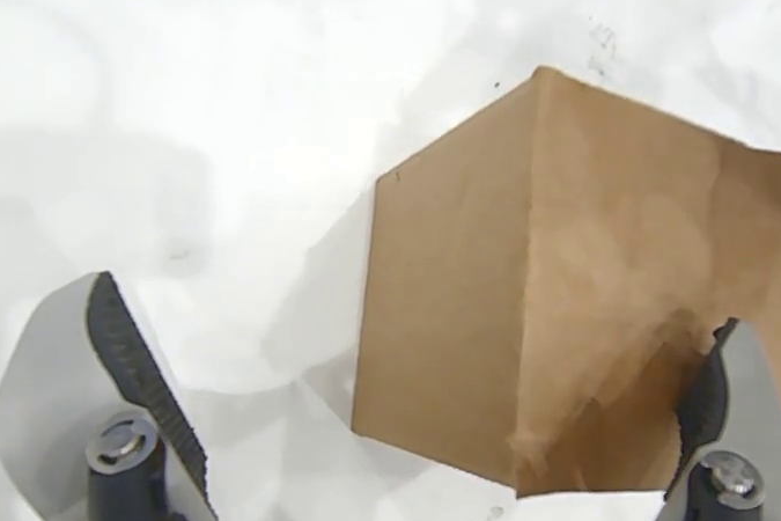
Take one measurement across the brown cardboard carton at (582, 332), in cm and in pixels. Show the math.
Actual size ≈ 7.7 cm
Opposite edges: (566, 490), (607, 93)
Size in the image = √((607 − 566)² + (490 − 93)²) = 399 px
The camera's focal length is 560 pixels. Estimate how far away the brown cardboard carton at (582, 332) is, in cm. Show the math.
Distance = focal length × actual size ÷ size in the image = 560 × 7.7 ÷ 399 = 10.8 cm
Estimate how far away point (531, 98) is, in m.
0.105
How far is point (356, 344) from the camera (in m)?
0.169
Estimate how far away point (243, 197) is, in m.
0.156
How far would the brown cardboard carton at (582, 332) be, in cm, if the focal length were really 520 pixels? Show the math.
Distance = focal length × actual size ÷ size in the image = 520 × 7.7 ÷ 399 = 10.0 cm
